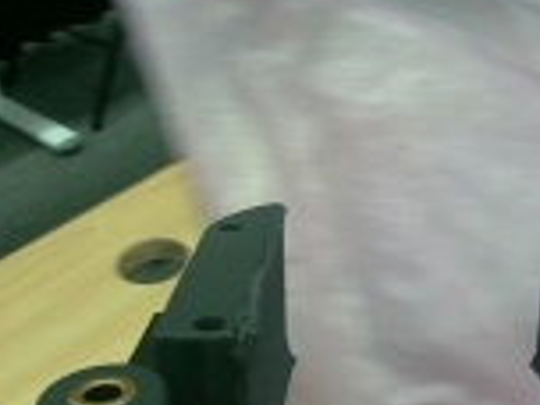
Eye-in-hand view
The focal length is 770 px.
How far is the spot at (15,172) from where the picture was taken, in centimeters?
192.4 centimeters

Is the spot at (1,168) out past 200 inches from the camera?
no

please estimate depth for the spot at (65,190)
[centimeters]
183.8 centimeters

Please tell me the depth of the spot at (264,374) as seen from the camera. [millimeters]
86 millimeters

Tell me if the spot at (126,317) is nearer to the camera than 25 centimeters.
no

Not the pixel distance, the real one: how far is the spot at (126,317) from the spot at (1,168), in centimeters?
155.8 centimeters

